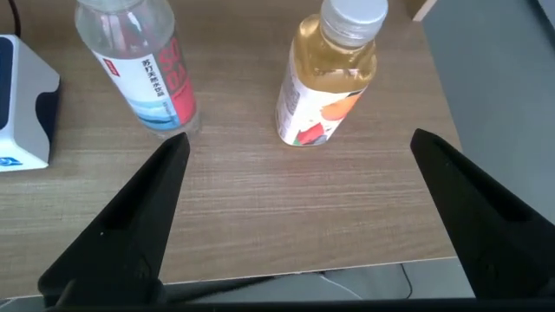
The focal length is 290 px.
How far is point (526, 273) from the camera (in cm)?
6.8
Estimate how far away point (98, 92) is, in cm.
32.2
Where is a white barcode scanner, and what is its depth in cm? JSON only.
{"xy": [21, 103], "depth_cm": 25.2}
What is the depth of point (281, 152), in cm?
32.6
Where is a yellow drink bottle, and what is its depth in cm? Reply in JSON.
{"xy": [329, 78], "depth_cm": 20.5}
